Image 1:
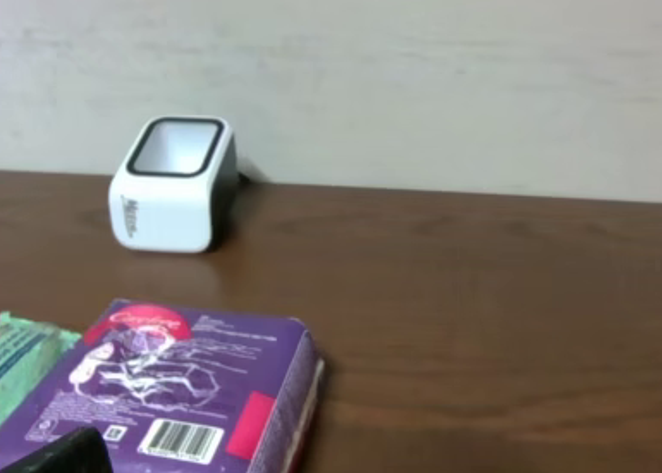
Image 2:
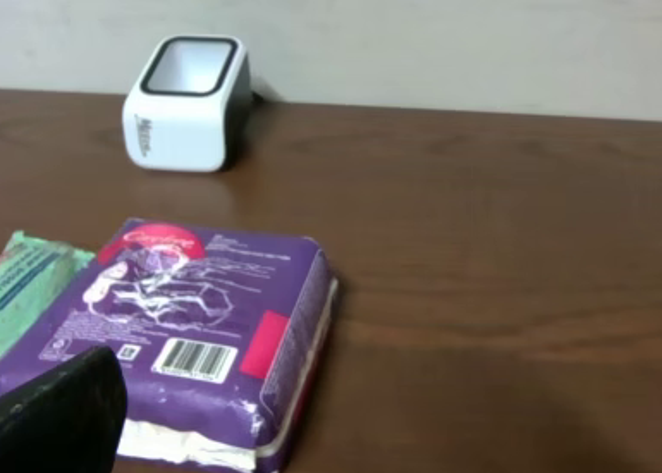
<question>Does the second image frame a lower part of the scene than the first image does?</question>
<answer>yes</answer>
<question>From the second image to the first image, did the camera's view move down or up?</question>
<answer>up</answer>
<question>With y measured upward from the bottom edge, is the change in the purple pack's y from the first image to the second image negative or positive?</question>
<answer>positive</answer>
